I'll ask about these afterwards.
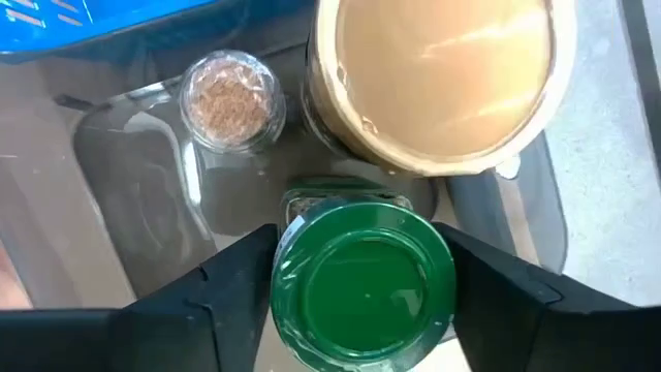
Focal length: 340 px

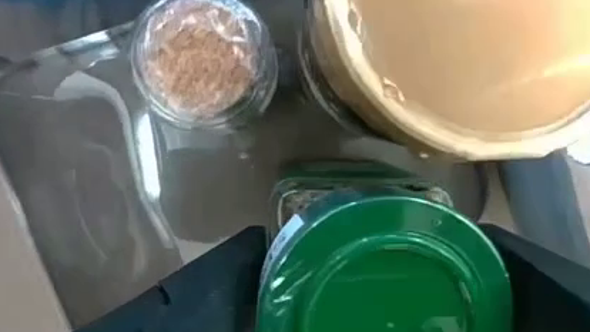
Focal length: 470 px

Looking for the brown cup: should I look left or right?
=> right
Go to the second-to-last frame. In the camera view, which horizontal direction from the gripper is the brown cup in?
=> right
